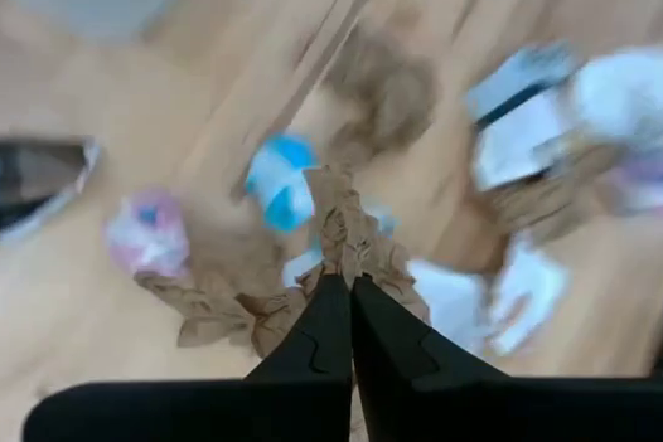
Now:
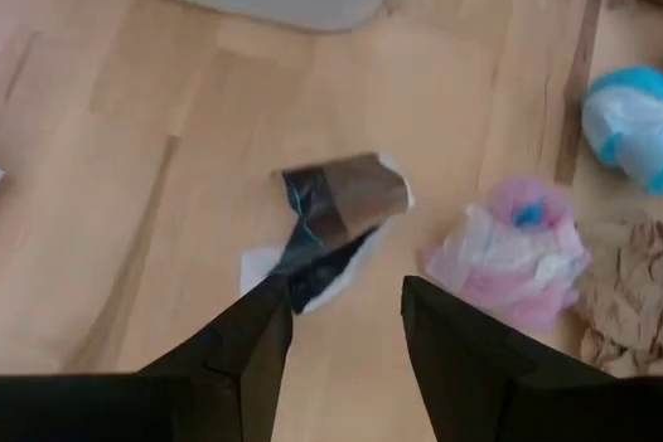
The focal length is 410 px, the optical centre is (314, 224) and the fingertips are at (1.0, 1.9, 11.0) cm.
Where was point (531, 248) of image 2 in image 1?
[143, 237]
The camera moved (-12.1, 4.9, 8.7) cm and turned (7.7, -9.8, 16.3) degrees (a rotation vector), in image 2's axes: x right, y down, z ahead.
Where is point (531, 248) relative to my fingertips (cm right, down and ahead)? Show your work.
Match in image 1: (143, 237)
Lens distortion: small
With the camera's turn undone = (143, 237) rotated by (-7.7, 9.8, -16.3) degrees = (235, 327)
Parallax in x = 235 - 531 = -296 px
Pixels from centre = 235 - 314 = -79 px
Depth = (focal length × move right - pixels from centre × move ahead) / parallax = (410 × (-12.1) - (-79) × 8.7) / (-296) = (-4961 - (-687.3)) / (-296) = -4273.7 / (-296) = 14.4 cm
Right of the camera = (x - centre x) × depth / focal length = (531 - 314) × 14.4 / 410 = 7.6 cm
Down from the camera = (y - centre y) × depth / focal length = (248 - 224) × 14.4 / 410 = 0.8 cm
From the fingertips = (right, down, depth) - fingertips = (7.6, 0.8, 14.4) - (1.0, 1.9, 11.0) = (6.6, -1.1, 3.4) cm
Between the fingers? no
